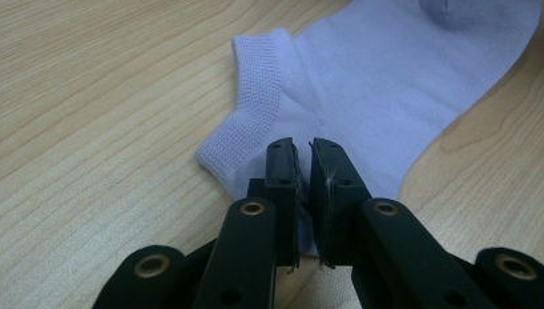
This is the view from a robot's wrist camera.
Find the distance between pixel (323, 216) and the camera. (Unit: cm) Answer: 7.9 centimetres
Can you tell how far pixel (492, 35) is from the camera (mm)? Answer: 147 millimetres
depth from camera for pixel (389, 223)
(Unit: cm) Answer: 6.3 centimetres
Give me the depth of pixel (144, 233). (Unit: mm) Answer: 103 millimetres
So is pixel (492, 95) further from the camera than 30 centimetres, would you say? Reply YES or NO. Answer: NO
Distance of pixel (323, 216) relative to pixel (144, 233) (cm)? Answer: 6.6 centimetres
